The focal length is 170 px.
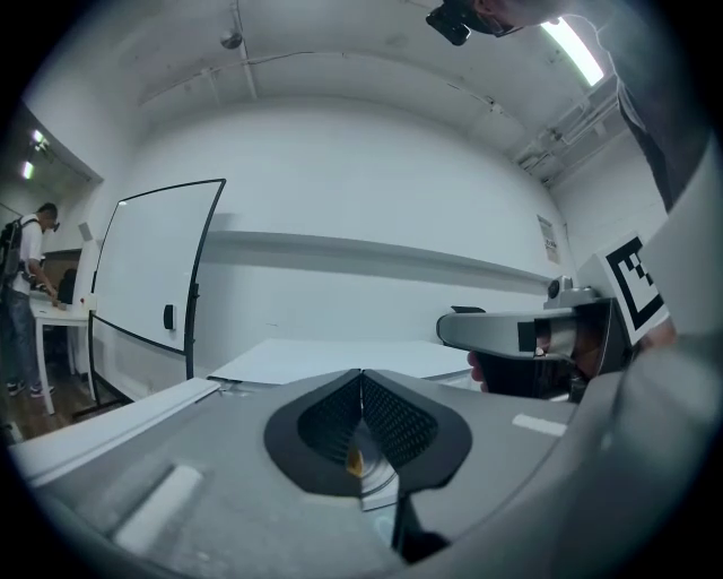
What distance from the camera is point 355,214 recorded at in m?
0.95

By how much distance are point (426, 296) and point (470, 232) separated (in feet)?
1.93

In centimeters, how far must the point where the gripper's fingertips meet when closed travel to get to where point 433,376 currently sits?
14.3

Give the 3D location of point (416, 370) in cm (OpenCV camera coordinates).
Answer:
(7.7, 11.7, 22.0)

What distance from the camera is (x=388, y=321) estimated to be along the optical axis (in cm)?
103.1

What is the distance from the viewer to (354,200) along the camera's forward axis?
0.96 meters

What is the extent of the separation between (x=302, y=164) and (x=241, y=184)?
1.366 ft

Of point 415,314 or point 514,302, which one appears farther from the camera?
point 514,302

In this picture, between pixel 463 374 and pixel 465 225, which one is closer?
pixel 463 374

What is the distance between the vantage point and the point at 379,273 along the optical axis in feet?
3.50

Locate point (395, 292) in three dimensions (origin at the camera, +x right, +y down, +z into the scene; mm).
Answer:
(220, 30, 1066)

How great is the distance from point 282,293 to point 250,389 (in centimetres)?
87.2

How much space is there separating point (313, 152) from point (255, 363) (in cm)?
131.4

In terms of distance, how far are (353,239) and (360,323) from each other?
0.49 meters

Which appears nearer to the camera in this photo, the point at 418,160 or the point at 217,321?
the point at 217,321

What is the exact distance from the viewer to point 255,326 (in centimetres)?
89.2

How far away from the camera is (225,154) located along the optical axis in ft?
2.83

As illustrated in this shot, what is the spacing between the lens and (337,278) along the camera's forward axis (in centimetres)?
101.6

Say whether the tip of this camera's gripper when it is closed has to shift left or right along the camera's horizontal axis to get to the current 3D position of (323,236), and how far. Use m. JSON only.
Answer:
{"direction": "left", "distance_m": 0.213}

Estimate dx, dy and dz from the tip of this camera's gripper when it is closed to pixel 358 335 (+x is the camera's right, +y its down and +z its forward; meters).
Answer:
(-0.023, 0.230, 0.881)

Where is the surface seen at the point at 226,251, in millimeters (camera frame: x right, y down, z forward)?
(-864, -231, 916)

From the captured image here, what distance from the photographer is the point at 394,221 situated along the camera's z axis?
98.7cm

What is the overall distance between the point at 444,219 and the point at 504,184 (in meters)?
1.15

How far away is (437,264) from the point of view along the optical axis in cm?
115.1

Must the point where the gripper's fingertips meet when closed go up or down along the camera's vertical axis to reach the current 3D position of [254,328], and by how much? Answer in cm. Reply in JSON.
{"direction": "down", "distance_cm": 18.6}

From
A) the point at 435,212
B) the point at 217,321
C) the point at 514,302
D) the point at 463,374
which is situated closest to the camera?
the point at 463,374

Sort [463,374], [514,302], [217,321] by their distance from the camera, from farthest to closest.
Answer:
[514,302], [217,321], [463,374]
